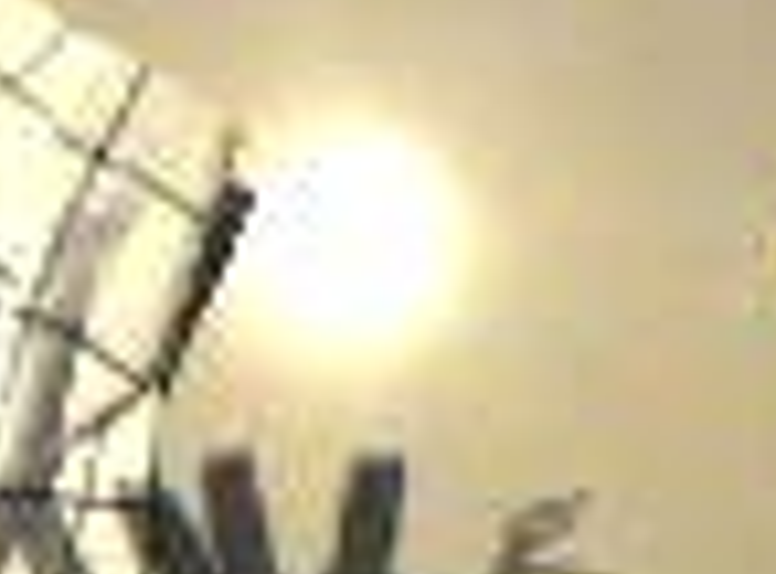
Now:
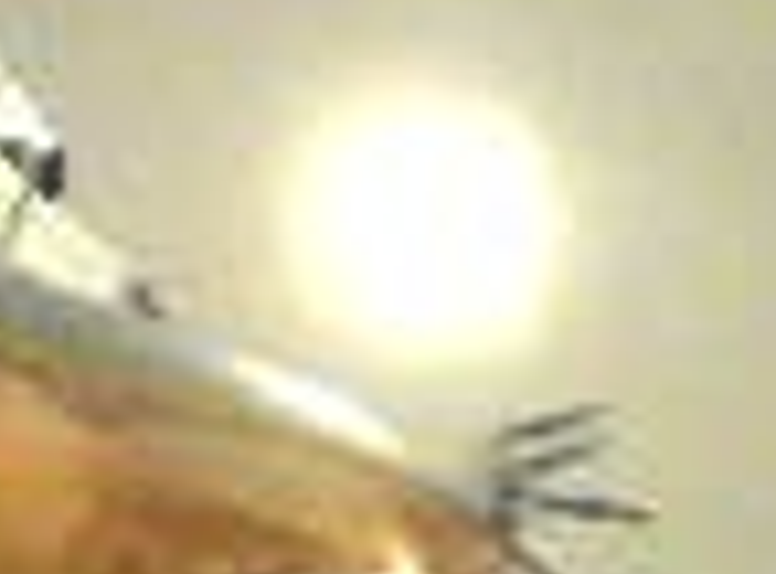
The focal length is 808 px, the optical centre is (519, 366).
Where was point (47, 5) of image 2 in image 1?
out of view
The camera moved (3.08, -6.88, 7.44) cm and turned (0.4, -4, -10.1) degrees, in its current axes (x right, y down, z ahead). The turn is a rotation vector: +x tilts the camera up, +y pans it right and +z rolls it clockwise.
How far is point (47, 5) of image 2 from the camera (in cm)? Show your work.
Same point in image 1: out of view, so can't triangulate
Depth by eye ≈ 24.2 cm
